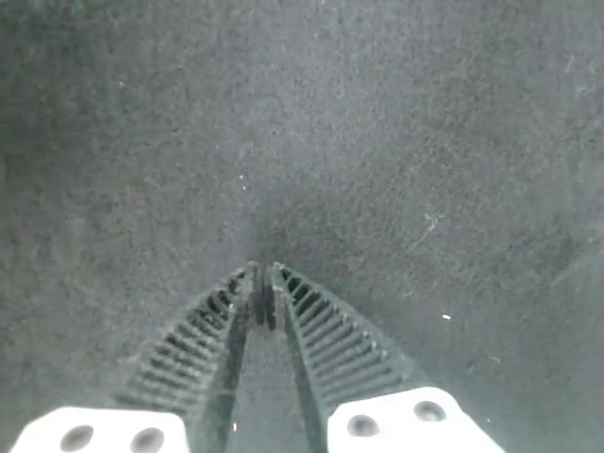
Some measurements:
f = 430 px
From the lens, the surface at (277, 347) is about 13 centimeters away.
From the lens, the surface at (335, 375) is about 9 centimeters away.
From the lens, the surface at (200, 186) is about 12 centimeters away.
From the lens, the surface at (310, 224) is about 13 centimeters away.
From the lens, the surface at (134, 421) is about 7 centimeters away.
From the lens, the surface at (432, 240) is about 13 centimeters away.
